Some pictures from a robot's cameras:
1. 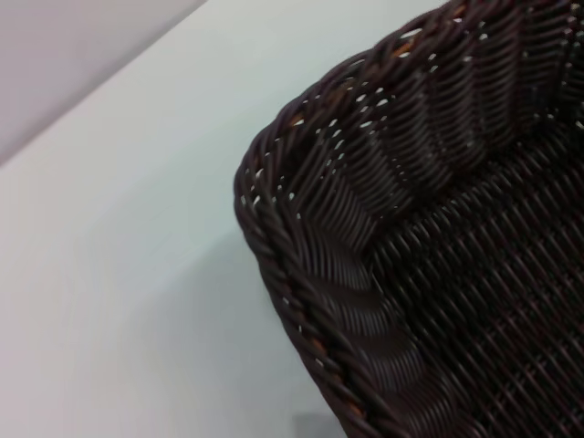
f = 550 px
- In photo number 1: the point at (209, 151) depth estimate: 410 mm
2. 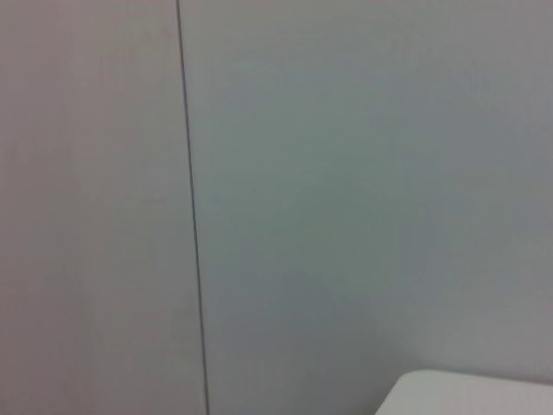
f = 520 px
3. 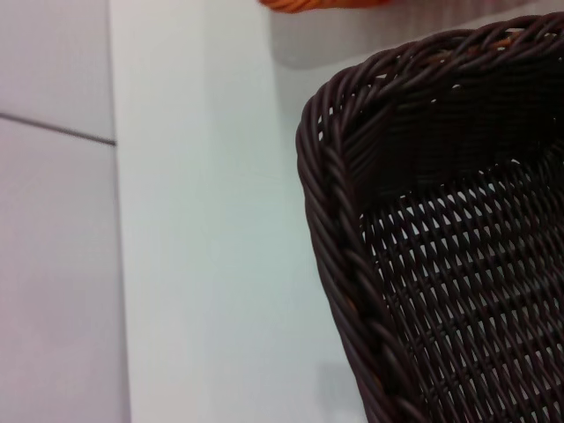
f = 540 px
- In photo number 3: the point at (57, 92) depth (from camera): 459 mm
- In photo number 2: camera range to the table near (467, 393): 443 mm
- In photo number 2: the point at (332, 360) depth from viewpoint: 534 mm
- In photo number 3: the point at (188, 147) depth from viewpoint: 461 mm
